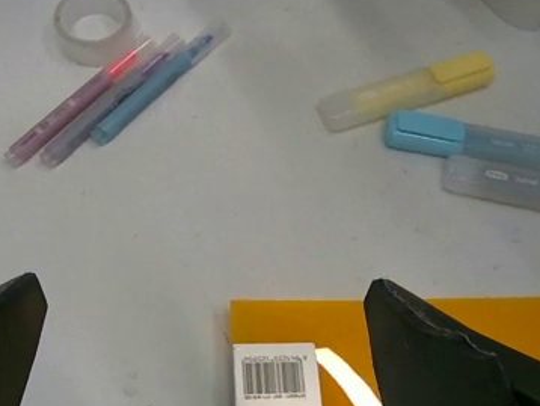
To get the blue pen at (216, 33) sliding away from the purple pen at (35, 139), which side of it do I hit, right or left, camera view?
Left
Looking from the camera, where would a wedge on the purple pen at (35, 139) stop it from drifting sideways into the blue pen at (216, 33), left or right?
Right
